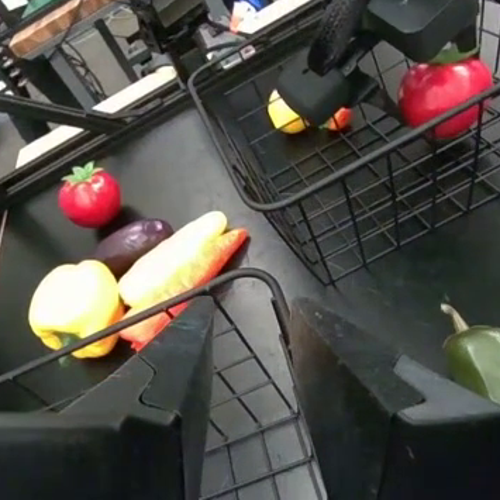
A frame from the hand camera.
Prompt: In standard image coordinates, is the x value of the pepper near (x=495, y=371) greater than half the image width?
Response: yes

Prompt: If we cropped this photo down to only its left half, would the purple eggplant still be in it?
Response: yes

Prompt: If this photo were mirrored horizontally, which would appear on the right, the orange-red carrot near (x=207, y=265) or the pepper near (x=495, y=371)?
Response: the orange-red carrot

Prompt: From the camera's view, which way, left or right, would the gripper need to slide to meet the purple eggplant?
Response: left

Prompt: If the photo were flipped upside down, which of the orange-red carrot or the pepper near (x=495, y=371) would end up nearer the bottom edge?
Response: the orange-red carrot

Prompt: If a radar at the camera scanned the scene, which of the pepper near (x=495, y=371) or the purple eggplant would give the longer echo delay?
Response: the purple eggplant

